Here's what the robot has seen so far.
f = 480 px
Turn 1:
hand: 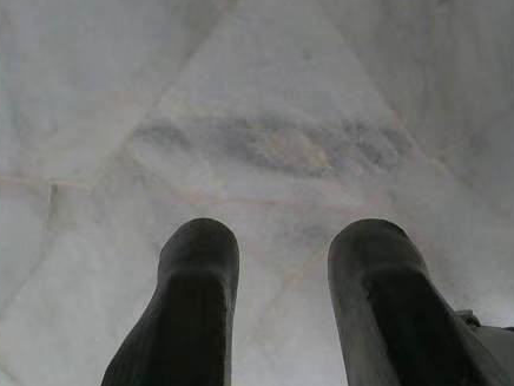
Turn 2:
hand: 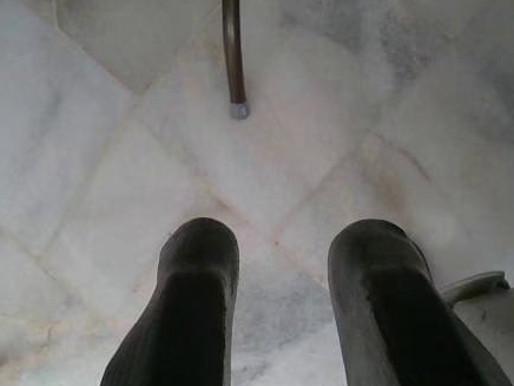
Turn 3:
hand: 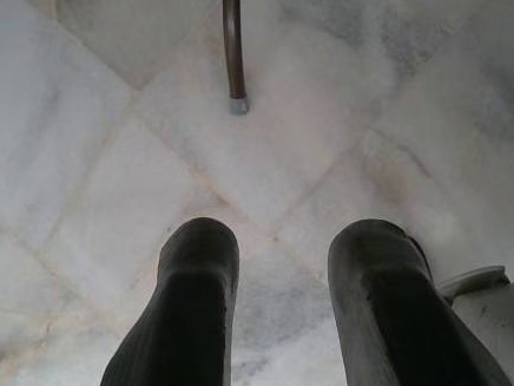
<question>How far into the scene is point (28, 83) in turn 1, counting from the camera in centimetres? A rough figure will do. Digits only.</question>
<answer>71</answer>
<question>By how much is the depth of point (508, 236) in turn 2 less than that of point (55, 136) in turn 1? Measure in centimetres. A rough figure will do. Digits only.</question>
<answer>9</answer>
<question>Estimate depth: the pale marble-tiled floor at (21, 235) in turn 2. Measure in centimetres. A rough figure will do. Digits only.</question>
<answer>67</answer>
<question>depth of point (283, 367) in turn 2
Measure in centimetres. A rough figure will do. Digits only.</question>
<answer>63</answer>
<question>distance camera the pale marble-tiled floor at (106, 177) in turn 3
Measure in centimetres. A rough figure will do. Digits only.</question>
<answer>65</answer>
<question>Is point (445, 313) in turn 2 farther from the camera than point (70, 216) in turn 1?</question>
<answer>no</answer>
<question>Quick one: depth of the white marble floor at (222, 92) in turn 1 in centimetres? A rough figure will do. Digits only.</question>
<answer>66</answer>
